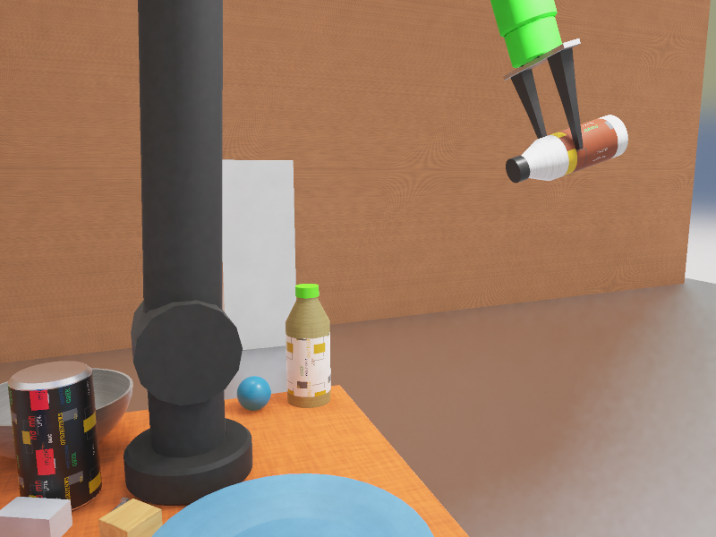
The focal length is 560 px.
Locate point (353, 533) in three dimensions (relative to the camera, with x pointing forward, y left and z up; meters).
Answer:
(0.458, 0.003, -0.216)

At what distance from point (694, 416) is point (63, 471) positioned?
2346mm

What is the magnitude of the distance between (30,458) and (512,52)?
645mm

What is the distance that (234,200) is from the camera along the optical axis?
289.8 cm

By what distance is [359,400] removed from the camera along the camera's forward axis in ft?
7.729

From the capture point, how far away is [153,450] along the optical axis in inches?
21.01

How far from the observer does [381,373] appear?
8.775 ft

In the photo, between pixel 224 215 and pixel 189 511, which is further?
pixel 224 215

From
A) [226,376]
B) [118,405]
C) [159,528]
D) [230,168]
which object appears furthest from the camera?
[230,168]

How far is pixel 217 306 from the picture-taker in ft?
1.692

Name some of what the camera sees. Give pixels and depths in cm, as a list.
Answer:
- can (55, 432): 47.6 cm
- ball (253, 393): 68.8 cm
- bottle (564, 153): 65.3 cm

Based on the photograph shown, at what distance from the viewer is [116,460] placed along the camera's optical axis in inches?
23.05

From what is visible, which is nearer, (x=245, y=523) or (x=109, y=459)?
(x=245, y=523)

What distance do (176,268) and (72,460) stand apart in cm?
18.9

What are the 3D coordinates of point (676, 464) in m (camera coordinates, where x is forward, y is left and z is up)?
(1.828, -1.037, -0.637)

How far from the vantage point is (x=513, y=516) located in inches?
60.98

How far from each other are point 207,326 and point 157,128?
0.175m

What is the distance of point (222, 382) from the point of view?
1.665 feet
